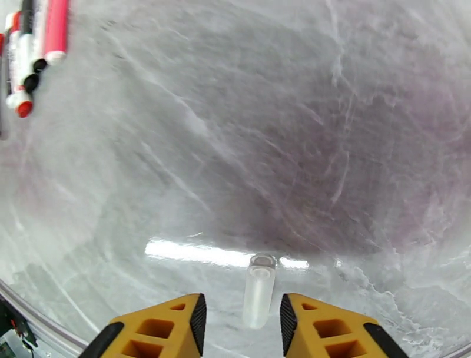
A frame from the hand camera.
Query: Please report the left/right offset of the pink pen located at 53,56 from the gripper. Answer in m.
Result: 0.137 m to the left.
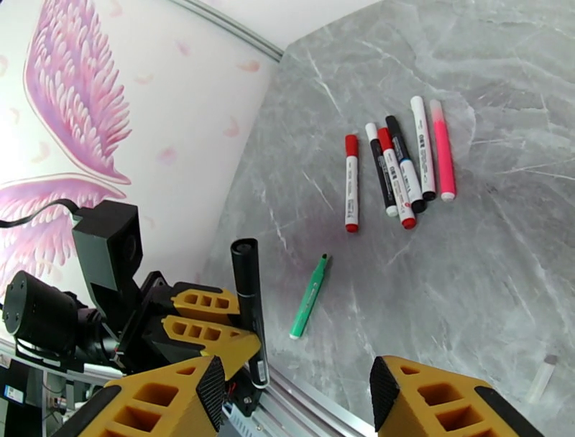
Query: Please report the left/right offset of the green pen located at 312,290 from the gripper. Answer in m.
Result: 0.020 m to the right.
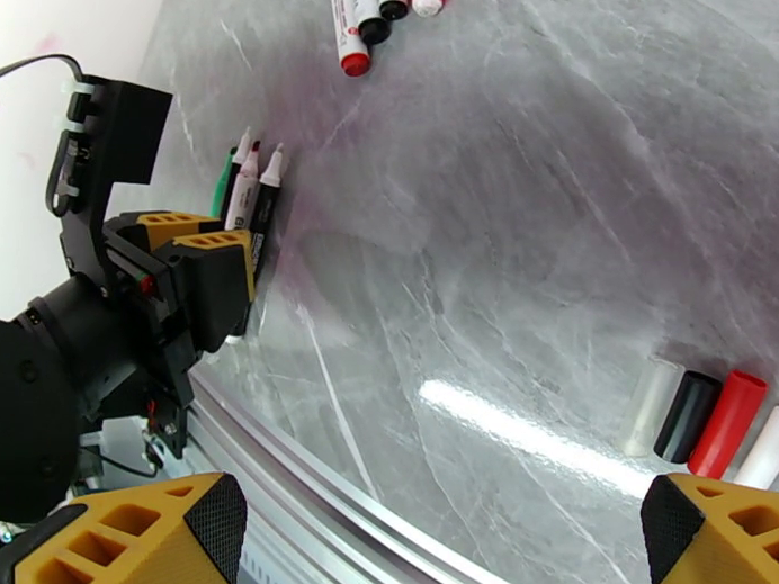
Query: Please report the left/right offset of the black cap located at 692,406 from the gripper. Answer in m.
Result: 0.083 m to the right.
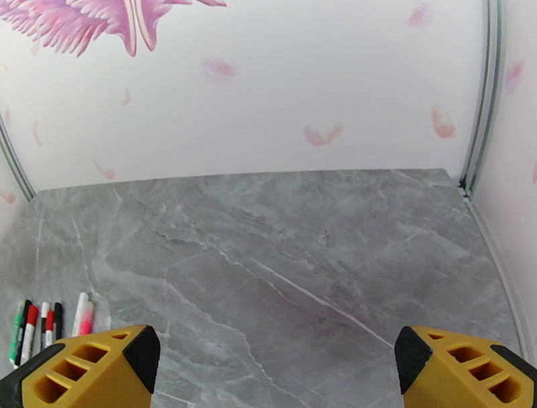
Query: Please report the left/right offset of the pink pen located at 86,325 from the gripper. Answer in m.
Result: 0.266 m to the left.
